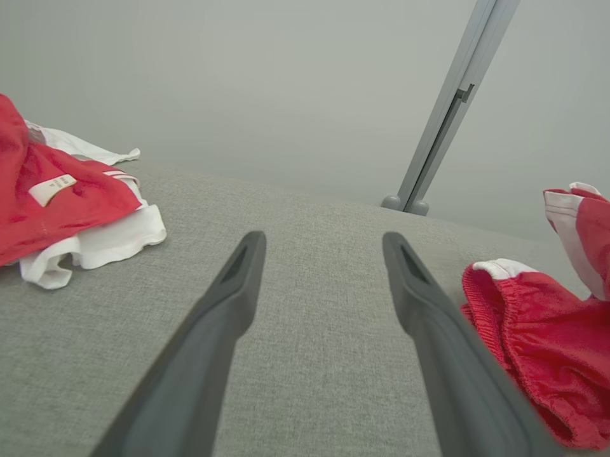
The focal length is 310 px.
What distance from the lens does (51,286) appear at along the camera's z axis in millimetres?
217

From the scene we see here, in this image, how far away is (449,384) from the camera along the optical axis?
0.060 metres

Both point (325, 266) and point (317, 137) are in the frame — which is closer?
point (325, 266)

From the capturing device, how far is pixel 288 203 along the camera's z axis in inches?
14.56

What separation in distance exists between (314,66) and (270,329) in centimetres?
49.7

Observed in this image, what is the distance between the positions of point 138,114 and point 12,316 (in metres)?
0.554

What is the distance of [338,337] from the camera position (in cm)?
22.3

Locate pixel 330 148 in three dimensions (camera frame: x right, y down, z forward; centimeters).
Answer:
(5.3, -16.8, 64.3)

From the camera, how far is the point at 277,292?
0.249 meters

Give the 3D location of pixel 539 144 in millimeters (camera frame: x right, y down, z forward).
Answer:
(485, -175, 584)

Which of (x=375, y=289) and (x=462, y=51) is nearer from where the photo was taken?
(x=375, y=289)

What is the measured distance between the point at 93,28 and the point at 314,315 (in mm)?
665

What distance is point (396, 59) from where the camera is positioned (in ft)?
1.735

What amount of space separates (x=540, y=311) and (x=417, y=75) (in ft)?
1.559

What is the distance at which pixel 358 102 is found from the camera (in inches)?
22.84

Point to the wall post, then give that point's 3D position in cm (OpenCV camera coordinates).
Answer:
(455, 101), at (29.5, -25.2, 57.3)

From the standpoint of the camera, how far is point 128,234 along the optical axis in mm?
263
